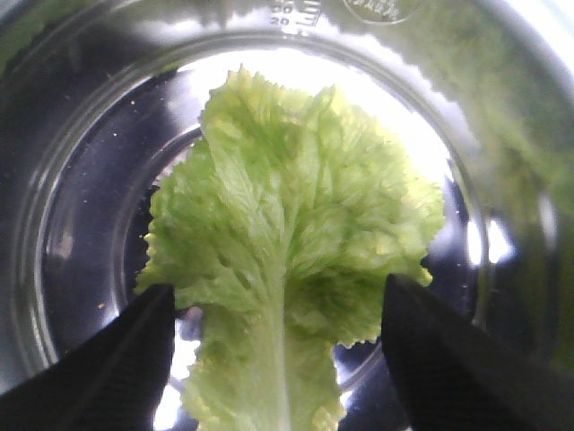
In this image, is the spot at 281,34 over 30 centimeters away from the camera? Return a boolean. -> False
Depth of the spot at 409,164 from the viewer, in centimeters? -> 18.9 centimeters
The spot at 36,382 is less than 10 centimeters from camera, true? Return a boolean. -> True
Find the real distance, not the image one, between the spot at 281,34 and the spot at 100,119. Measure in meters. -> 0.082 meters
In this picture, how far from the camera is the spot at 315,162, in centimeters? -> 18.4 centimeters
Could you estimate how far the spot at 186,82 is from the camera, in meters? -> 0.193 meters
